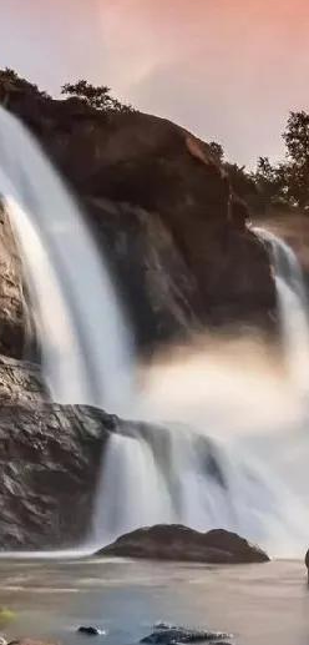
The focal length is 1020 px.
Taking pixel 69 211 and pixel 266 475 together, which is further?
pixel 69 211

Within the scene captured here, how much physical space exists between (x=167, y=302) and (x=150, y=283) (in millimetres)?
1407

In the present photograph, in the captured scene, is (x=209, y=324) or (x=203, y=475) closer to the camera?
(x=203, y=475)

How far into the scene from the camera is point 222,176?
60.7m

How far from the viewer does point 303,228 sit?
70.7m

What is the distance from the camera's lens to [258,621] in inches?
722

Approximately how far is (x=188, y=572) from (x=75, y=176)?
33948 millimetres

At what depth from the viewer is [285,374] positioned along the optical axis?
5921 centimetres

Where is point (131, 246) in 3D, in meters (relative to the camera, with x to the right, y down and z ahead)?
(-1.28, -4.23, 57.38)

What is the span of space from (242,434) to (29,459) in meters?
16.9

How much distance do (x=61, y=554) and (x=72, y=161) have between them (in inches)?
1171

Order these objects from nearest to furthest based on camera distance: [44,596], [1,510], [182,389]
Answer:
[44,596] < [1,510] < [182,389]

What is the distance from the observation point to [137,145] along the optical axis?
5773 cm

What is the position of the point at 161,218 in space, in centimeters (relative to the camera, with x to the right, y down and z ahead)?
(41, -601, 5996)

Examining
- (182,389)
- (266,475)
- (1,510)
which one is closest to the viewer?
(1,510)

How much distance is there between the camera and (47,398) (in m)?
43.2

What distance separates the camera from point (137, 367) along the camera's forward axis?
173 ft

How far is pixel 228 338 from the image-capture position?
58344mm

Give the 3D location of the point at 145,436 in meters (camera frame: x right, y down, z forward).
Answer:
(-0.36, 4.32, 38.76)

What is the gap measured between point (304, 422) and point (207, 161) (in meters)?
16.4

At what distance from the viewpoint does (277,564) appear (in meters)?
31.0

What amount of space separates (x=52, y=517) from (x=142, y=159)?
27.1 m

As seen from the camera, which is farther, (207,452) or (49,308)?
(49,308)
